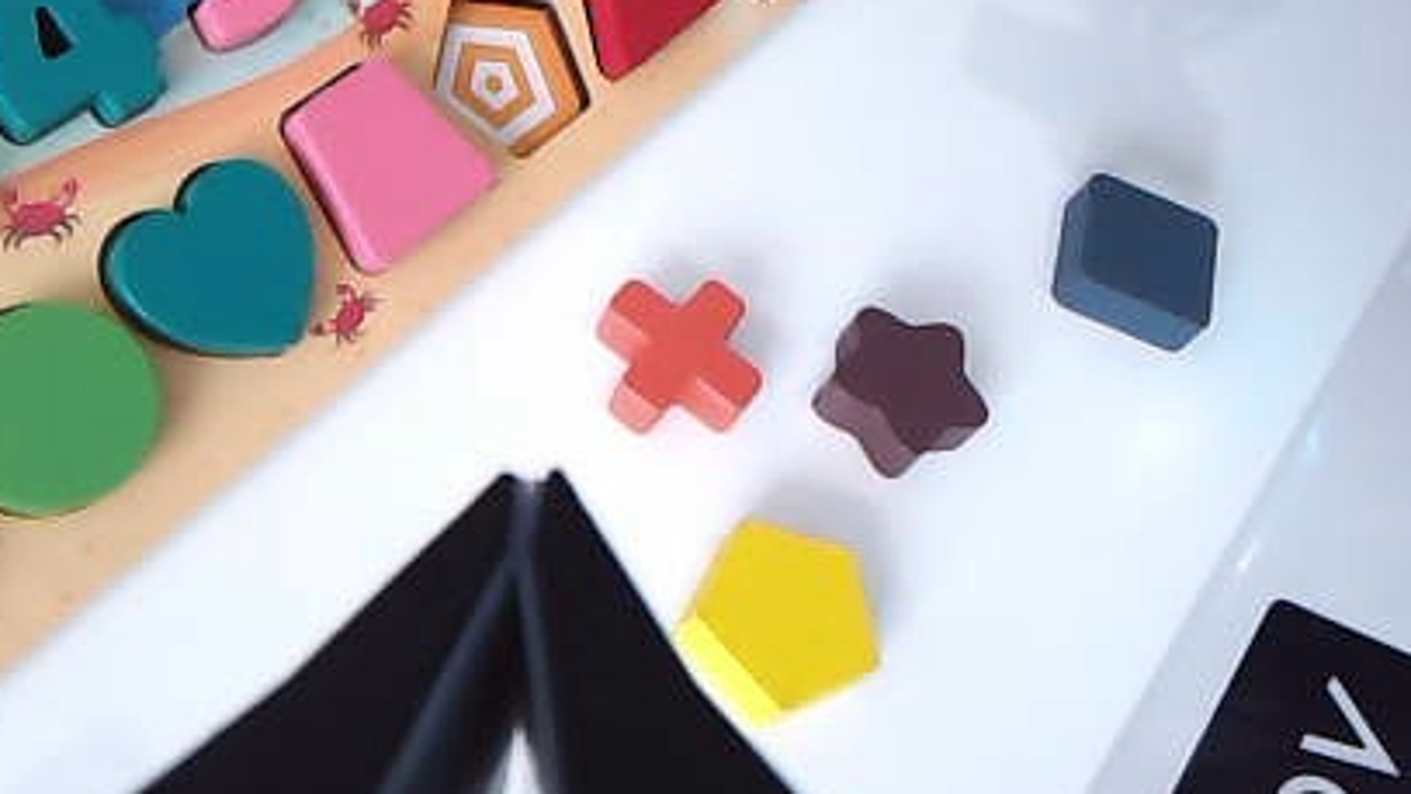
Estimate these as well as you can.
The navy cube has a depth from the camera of 0.368 meters.
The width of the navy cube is 0.037 meters.
